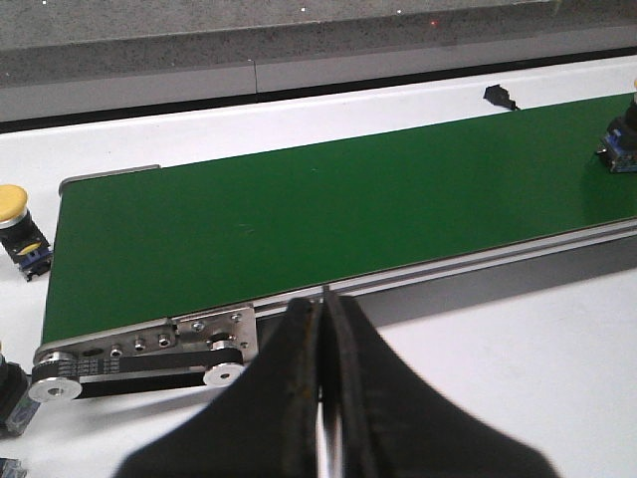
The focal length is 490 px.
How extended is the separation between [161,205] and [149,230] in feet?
0.084

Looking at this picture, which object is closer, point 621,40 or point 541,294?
point 541,294

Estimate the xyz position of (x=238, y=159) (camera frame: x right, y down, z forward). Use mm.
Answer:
(-69, -48, 414)

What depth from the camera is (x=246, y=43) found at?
0.536 metres

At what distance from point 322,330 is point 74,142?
0.513 metres

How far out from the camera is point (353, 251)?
0.345 m

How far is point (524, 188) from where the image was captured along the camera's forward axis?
1.277 feet

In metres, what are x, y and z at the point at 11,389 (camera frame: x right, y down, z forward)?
(-0.194, 0.109, 0.310)

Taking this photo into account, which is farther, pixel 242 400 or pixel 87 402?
pixel 87 402

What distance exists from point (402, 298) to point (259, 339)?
122 millimetres

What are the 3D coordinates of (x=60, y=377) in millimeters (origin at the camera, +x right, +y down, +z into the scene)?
(-146, 90, 277)

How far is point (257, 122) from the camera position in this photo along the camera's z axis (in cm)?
56.6

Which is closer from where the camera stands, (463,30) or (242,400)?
(242,400)

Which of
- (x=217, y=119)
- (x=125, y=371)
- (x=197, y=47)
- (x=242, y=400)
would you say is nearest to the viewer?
(x=242, y=400)

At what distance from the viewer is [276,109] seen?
1.921ft

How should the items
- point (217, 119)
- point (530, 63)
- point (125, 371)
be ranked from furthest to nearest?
point (530, 63)
point (217, 119)
point (125, 371)

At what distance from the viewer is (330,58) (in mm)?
576

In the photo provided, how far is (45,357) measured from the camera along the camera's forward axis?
0.938 feet

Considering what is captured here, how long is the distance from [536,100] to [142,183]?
47.3 centimetres

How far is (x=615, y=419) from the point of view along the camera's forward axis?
33.3cm

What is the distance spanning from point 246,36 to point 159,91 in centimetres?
11.9

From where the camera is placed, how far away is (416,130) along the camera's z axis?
44.4 cm

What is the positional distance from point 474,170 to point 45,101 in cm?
45.6
